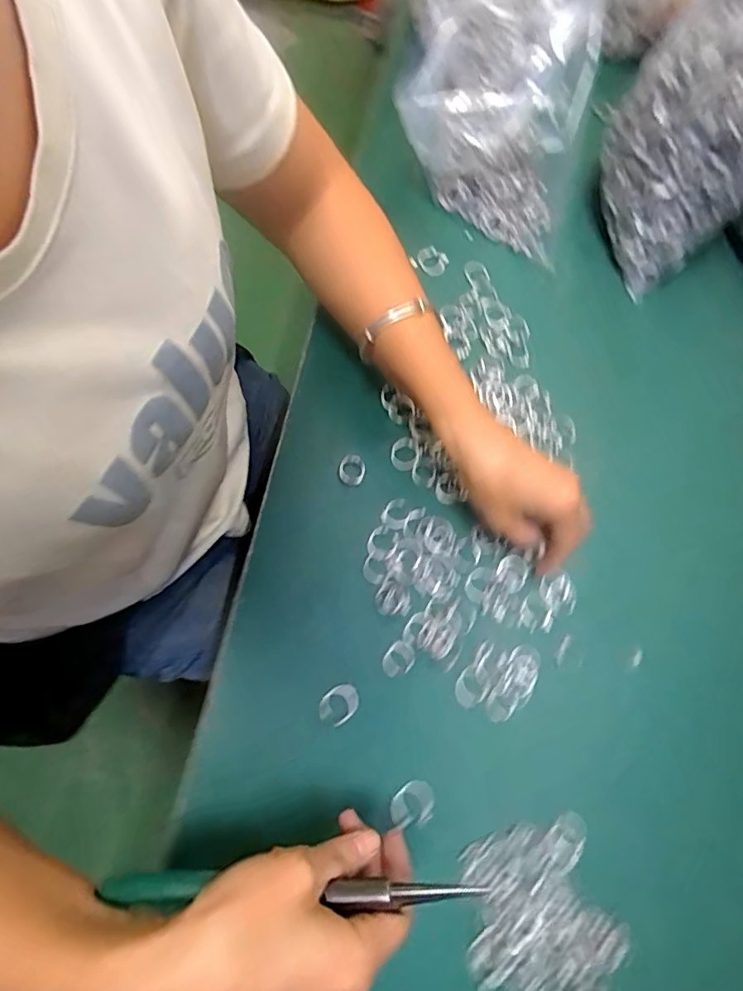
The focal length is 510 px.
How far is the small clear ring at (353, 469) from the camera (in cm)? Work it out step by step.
Edge pixels: (351, 454), (351, 487)
True span ~ 2.6 cm
Span in the image = 487 - 454 = 33 px
Distance from the camera = focal length * true span / span in the image = 510 * 2.6 / 33 = 40.2 cm
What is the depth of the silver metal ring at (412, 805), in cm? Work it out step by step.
Edge pixels: (412, 780), (412, 826)
True span ~ 3.0 cm
Span in the image = 826 - 780 = 46 px
Distance from the camera = focal length * true span / span in the image = 510 * 3.0 / 46 = 33.3 cm
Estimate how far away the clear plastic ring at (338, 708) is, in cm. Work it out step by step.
Edge pixels: (338, 684), (338, 727)
True span ~ 2.9 cm
Span in the image = 727 - 684 = 43 px
Distance from the camera = focal length * true span / span in the image = 510 * 2.9 / 43 = 34.4 cm
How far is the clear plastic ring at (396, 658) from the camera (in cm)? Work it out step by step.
Edge pixels: (409, 644), (387, 675)
True span ~ 2.7 cm
Span in the image = sqrt((409 - 387)**2 + (675 - 644)**2) = 38 px
Distance from the camera = focal length * true span / span in the image = 510 * 2.7 / 38 = 36.2 cm
